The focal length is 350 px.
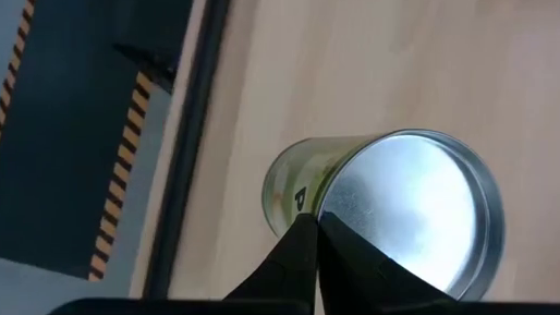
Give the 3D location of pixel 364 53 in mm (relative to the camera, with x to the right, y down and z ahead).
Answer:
(74, -90, 310)

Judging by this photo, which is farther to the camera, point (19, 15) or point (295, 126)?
point (19, 15)

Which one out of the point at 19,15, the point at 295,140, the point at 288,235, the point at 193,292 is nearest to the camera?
the point at 288,235

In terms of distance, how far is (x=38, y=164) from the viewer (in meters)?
1.081

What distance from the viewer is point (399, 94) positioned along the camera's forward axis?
0.307m

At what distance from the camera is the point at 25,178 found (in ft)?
3.535

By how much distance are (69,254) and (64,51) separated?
0.630 meters

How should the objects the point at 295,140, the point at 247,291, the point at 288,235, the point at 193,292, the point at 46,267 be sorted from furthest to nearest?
1. the point at 46,267
2. the point at 193,292
3. the point at 295,140
4. the point at 288,235
5. the point at 247,291

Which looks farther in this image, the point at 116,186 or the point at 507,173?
the point at 116,186

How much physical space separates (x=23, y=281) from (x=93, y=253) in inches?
9.21

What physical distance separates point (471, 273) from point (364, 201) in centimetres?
4.5

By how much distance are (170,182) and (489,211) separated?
27.5 centimetres

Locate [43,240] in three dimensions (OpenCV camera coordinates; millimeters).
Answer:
(-720, 252, 1058)

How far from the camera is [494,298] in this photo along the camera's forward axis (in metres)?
0.337

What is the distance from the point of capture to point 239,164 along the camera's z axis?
30.5 centimetres

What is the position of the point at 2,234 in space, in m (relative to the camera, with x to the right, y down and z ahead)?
(-0.847, 0.237, 1.063)

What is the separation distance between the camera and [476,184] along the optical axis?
4.62 inches

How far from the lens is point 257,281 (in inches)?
2.51

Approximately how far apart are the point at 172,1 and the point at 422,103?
0.588 m

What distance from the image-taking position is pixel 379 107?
0.306 metres

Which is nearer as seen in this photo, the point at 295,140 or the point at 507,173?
the point at 295,140

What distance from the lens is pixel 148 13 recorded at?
2.335 ft

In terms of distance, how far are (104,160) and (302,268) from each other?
115.2 cm
